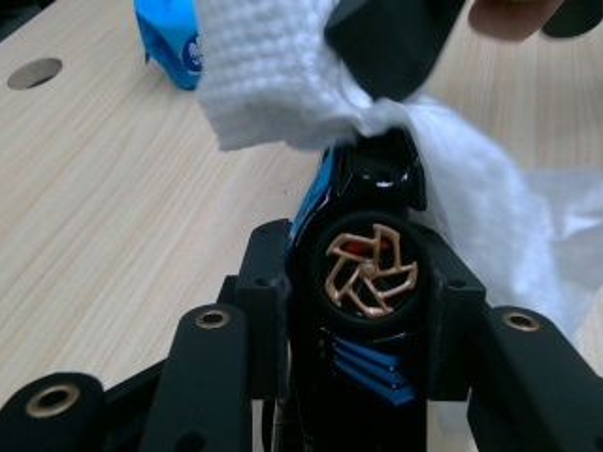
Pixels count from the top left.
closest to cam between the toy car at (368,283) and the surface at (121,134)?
The toy car at (368,283).

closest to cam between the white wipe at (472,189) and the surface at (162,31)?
The white wipe at (472,189).

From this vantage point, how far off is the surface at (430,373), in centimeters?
7.7 centimeters.

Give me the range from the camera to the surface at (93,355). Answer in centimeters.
19.8 centimeters.

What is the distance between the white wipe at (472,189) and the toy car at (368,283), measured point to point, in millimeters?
30 millimeters.

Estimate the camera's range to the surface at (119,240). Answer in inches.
9.4 inches.

